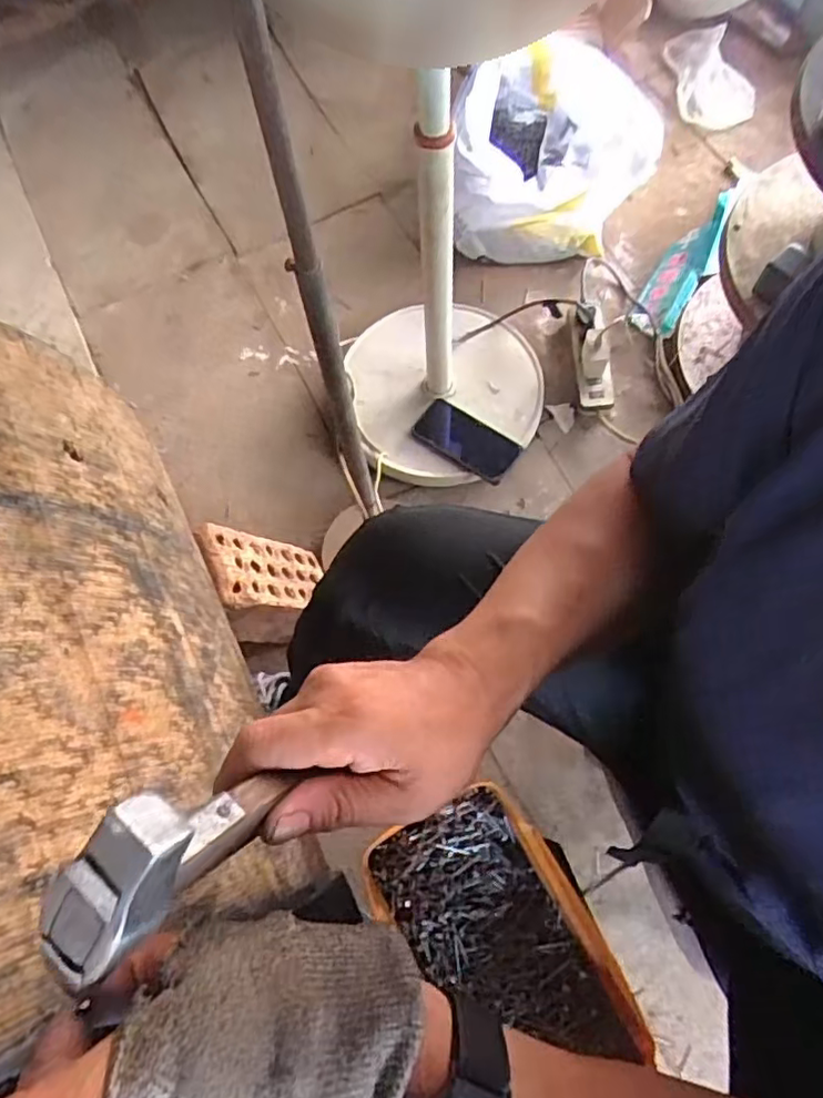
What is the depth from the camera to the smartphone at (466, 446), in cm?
101.7
